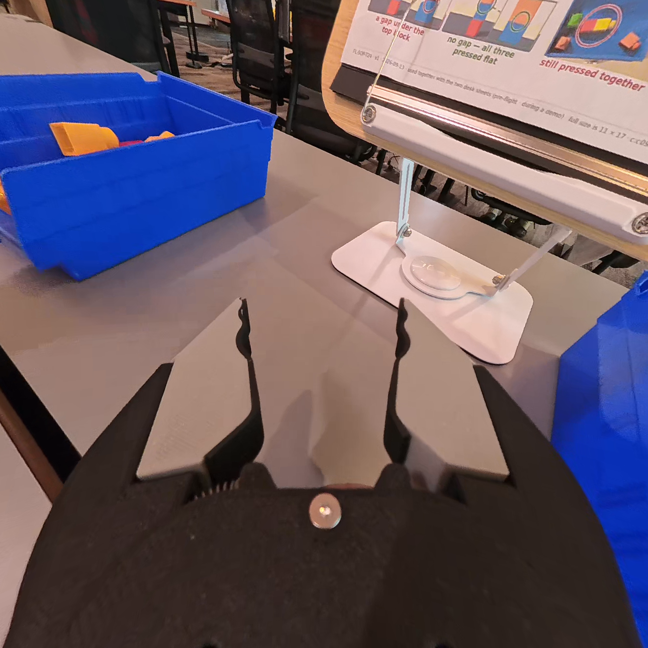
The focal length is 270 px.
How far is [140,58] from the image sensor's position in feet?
4.658

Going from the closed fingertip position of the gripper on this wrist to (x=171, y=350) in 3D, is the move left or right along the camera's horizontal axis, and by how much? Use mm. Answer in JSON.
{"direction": "left", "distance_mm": 124}

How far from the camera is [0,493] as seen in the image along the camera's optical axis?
0.490 ft

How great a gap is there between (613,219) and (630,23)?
0.104 m

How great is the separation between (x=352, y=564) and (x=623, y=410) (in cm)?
21.5

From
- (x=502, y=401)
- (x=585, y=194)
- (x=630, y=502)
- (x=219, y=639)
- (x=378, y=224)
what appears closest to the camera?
(x=219, y=639)

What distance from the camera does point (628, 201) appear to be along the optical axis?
0.498 ft

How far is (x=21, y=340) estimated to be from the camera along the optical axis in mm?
208

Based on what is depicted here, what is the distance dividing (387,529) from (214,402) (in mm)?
52

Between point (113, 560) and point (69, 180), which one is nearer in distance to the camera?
point (113, 560)

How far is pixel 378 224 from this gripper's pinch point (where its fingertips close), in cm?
29.9

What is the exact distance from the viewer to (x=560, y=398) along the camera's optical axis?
242mm

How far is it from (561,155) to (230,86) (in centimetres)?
510.3

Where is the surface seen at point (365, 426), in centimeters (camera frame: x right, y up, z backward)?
(3.1, -7.8, -20.6)

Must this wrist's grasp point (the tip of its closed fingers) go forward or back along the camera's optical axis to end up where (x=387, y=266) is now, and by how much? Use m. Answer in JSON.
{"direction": "forward", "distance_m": 0.188}

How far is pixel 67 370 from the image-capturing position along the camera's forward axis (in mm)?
198

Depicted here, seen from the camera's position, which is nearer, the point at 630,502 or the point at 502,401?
the point at 502,401

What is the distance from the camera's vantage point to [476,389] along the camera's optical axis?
0.262 feet

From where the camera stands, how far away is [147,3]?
1.297 m

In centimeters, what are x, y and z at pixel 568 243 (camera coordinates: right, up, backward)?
(204.8, 67.6, -227.3)

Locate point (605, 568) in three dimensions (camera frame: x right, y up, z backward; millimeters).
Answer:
(48, -42, -46)

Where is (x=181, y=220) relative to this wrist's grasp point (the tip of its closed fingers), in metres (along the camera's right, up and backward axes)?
(-0.161, 0.102, -0.154)

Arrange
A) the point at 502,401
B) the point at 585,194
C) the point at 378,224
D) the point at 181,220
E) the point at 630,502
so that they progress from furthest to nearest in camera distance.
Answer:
the point at 378,224
the point at 181,220
the point at 585,194
the point at 630,502
the point at 502,401

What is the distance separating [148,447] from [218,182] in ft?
1.094

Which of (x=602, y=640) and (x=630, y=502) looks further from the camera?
(x=630, y=502)

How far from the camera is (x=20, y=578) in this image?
0.131 metres

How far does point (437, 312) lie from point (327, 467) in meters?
0.200
